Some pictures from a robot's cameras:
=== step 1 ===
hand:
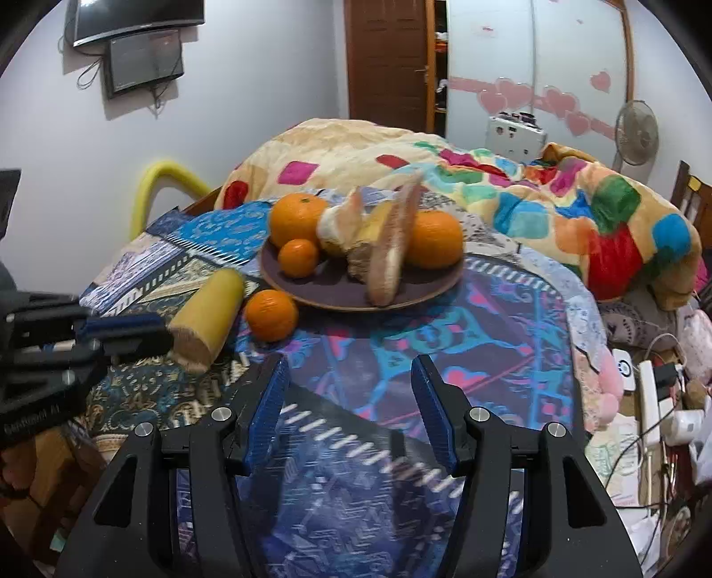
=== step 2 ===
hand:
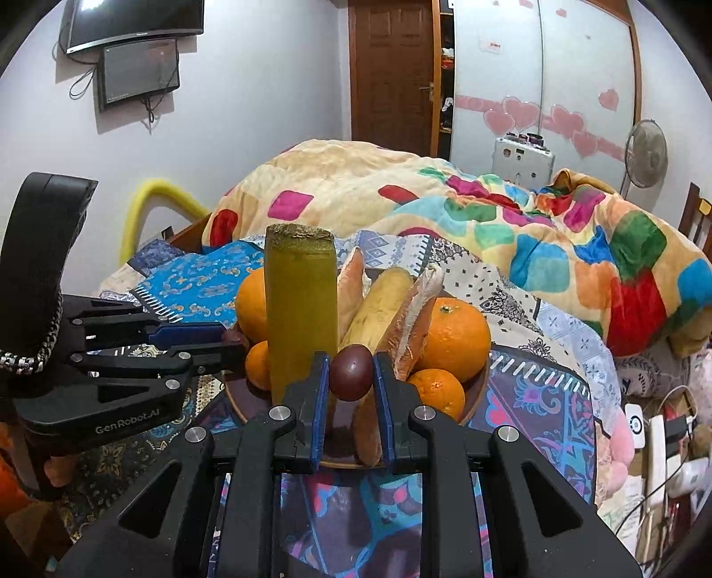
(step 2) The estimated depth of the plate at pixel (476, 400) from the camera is 14.7 centimeters.
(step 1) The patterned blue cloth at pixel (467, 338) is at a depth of 19.1 centimeters.
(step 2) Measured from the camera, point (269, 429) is 6.8 centimeters away.
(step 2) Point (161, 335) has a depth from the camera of 14.5 centimeters.
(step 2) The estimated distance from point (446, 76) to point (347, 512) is 214.0 centimeters.
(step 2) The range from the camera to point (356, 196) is 53.2 centimeters.
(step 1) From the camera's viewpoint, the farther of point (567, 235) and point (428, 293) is point (567, 235).
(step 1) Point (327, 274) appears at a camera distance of 24.7 centimeters.
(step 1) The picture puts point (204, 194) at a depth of 129.2 centimeters.
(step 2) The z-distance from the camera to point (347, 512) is 11.6 centimeters.
